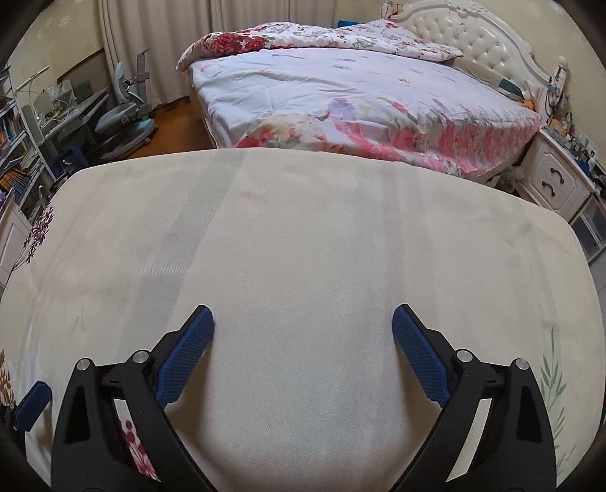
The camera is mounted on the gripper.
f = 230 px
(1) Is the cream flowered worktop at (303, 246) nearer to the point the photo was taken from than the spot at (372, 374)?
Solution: no
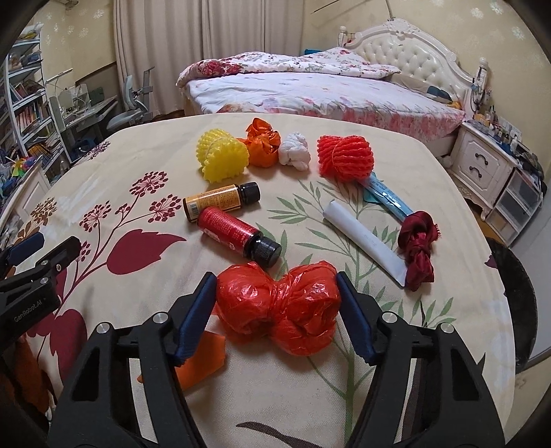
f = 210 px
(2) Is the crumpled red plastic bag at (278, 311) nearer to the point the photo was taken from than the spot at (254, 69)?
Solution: yes
